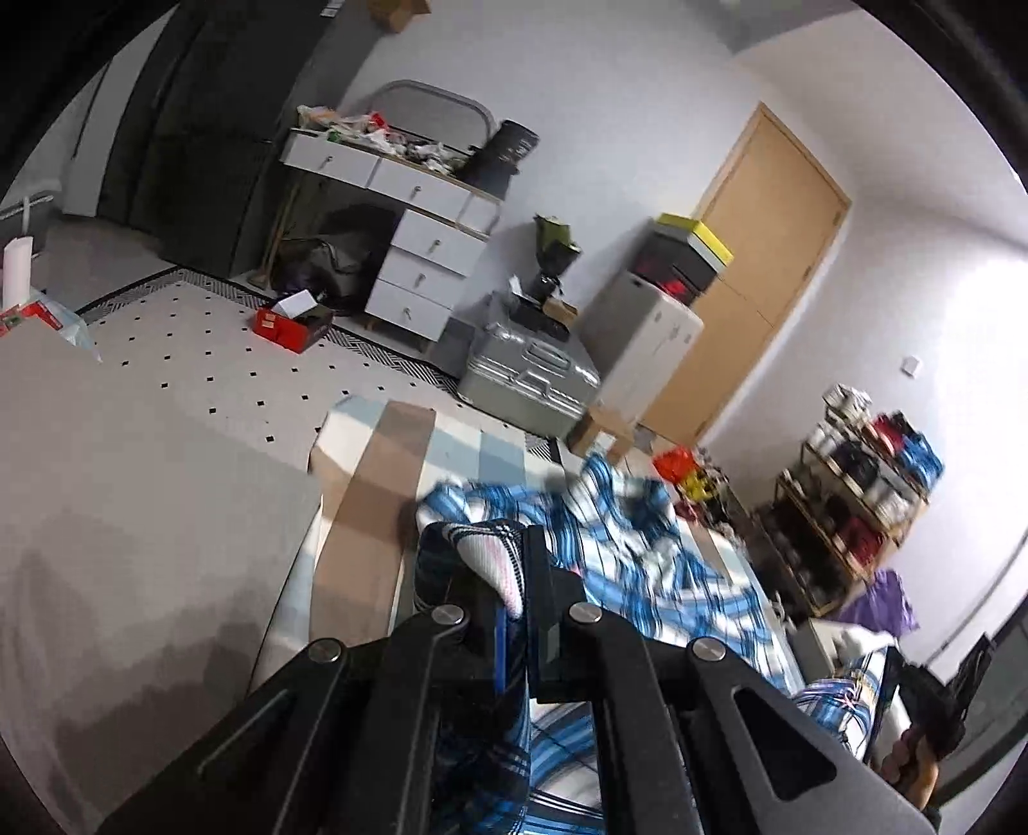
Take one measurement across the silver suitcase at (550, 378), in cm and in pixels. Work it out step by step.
Actual size ≈ 47.7 cm
Edges: (472, 342), (593, 399)
Size in the image = sqrt((593 - 472)^2 + (399 - 342)^2) = 134 px
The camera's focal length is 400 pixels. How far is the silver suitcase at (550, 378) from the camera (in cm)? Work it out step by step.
Depth = focal length * actual size / size in the image = 400 * 47.7 / 134 = 142.4 cm
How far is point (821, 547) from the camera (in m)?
1.134
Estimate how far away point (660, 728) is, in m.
0.045
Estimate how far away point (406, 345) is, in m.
1.526
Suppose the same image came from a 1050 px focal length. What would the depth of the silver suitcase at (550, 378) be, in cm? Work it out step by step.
Depth = focal length * actual size / size in the image = 1050 * 47.7 / 134 = 373.8 cm
